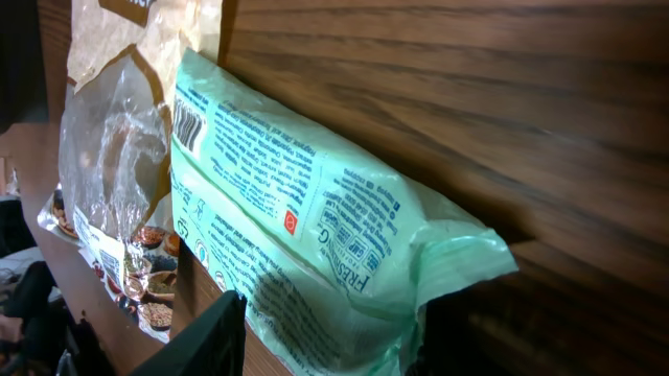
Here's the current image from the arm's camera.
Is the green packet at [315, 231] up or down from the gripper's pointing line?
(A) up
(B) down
A
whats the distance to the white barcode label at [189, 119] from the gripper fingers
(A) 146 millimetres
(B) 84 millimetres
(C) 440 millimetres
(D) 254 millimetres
B
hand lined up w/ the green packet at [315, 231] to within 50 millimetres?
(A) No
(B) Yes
B
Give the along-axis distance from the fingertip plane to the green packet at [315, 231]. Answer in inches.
0.3 inches
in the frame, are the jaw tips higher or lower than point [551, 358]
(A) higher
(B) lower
A
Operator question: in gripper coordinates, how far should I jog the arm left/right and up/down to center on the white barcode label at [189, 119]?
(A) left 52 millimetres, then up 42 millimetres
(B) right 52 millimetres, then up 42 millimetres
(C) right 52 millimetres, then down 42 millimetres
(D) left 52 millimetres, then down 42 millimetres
A
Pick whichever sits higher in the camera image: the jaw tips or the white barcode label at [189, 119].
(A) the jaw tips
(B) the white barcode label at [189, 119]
B
